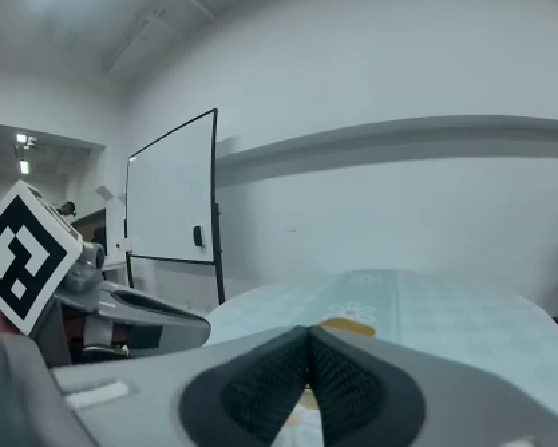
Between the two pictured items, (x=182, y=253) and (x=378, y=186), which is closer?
(x=378, y=186)

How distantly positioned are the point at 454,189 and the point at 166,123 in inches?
89.48

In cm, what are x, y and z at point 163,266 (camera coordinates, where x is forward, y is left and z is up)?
(182.6, 110.9, -40.9)

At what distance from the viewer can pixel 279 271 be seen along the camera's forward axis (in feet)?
4.209

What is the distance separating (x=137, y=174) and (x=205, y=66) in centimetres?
109.2

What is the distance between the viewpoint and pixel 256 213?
4.473ft

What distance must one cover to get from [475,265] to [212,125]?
5.446 ft

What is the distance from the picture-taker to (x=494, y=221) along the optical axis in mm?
689

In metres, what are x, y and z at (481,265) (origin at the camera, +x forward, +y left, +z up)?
(0.722, -1.023, -0.219)

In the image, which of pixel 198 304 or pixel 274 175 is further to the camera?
pixel 198 304

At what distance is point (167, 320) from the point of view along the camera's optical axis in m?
0.153

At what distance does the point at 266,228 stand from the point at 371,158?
768 millimetres

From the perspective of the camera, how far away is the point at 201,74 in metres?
1.499

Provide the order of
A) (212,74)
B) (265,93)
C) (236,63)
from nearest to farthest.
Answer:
(265,93) → (236,63) → (212,74)

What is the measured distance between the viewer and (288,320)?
0.533 m

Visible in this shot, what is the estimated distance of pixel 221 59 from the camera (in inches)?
54.64

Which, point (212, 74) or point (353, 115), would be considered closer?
point (353, 115)

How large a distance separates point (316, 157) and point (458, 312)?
40.73 inches

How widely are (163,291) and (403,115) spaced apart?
234.3cm

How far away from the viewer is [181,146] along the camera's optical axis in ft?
4.142

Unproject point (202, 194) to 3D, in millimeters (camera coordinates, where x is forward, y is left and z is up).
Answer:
(1144, 440, 164)

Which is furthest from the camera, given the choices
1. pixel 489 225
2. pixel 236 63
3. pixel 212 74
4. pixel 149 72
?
pixel 149 72

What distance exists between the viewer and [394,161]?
0.948 meters
